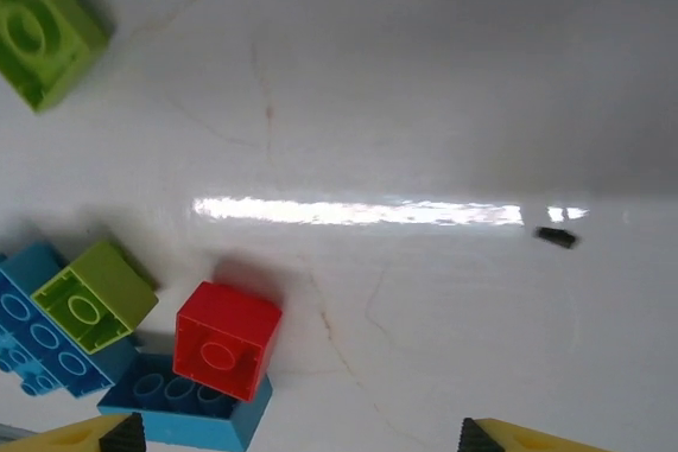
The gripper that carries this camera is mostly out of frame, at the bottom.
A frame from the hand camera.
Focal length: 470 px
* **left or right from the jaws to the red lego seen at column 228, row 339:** left
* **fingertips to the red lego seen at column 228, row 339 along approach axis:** 2.5in
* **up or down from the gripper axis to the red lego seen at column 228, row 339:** down
